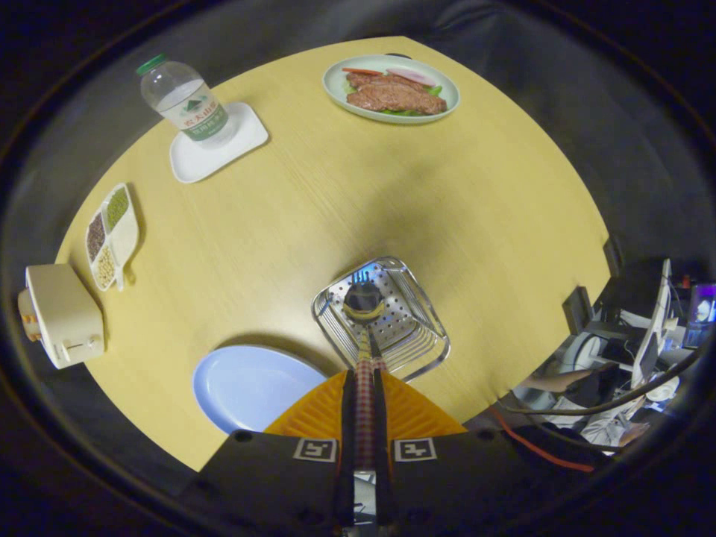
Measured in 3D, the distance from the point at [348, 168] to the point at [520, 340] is 346 millimetres.
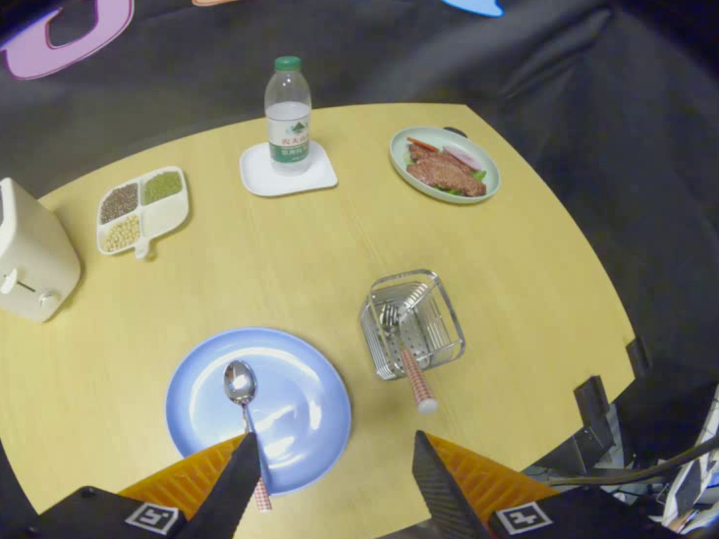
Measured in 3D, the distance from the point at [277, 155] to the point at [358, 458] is 471 millimetres.
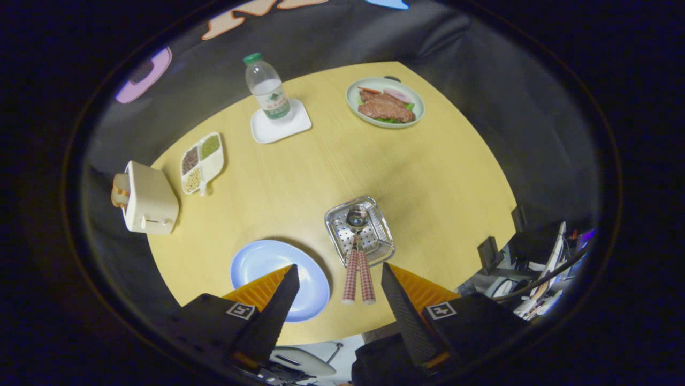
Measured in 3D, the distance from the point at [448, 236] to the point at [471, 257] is 100 millimetres.
